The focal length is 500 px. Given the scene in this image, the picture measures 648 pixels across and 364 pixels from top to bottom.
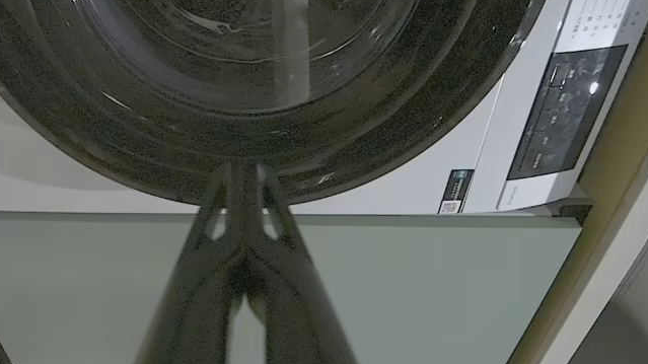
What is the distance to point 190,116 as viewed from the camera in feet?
1.51

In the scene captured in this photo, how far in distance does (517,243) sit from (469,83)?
0.27 metres

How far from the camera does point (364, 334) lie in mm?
740

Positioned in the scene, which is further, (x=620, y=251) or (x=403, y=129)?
(x=620, y=251)

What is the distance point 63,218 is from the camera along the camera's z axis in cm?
56.1

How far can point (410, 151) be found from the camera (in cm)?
48.2

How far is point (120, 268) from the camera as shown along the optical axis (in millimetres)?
625

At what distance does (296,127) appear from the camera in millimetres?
479

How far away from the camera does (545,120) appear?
1.739 ft

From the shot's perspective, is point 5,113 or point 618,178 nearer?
point 5,113

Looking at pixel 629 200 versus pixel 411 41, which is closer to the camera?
pixel 411 41

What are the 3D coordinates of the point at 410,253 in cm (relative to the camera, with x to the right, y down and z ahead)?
(9.8, 8.3, 63.1)

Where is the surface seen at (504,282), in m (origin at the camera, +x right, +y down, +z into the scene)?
(0.218, 0.121, 0.681)

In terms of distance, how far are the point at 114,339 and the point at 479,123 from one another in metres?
0.60

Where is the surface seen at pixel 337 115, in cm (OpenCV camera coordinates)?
(1.1, -6.2, 47.0)

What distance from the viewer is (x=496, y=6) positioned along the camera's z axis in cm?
39.9

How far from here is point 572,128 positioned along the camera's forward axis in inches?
21.54

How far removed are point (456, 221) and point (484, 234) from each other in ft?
0.12

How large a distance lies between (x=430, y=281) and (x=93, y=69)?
47.5 centimetres

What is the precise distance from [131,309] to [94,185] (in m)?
0.24

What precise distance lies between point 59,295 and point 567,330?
66.0cm
